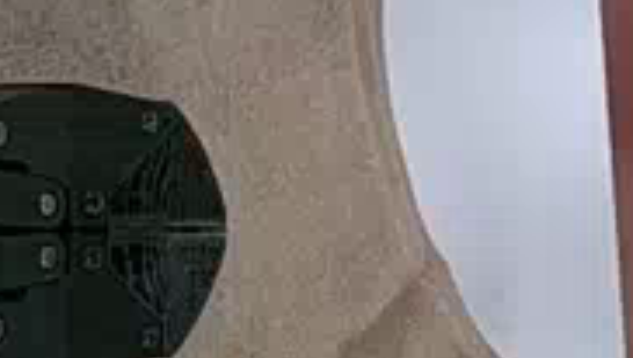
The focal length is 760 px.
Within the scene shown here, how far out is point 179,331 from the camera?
207 mm

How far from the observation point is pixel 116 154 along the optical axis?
18.7 cm

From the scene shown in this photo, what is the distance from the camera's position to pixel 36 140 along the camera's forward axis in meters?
0.172

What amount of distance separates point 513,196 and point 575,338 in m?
0.152

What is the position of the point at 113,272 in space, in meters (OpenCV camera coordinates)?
(-0.045, 0.022, 0.184)

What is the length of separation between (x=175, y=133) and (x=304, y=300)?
0.123 meters

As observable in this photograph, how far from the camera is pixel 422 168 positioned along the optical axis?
0.360 metres

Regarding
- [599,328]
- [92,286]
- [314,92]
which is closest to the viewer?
[92,286]

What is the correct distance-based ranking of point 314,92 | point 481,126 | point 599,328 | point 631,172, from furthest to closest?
point 631,172
point 599,328
point 481,126
point 314,92

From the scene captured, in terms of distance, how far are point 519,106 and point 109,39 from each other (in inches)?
9.82

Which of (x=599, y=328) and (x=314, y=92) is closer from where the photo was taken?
(x=314, y=92)

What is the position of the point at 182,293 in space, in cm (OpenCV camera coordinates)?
(-3.3, 3.0, 20.6)

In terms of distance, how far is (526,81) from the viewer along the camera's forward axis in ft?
1.398

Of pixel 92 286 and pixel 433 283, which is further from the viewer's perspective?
pixel 433 283

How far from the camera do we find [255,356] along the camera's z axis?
0.963ft

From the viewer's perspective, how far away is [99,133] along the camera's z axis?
18.4 centimetres

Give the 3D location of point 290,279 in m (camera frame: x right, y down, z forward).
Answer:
(-0.009, 0.040, 0.302)

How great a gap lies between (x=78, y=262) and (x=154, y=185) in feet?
0.094

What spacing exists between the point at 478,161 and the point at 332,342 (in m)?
0.138

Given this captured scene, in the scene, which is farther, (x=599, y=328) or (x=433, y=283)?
(x=599, y=328)

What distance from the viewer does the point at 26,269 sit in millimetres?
164

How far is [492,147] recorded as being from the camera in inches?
15.99

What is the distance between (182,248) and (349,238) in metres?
0.127
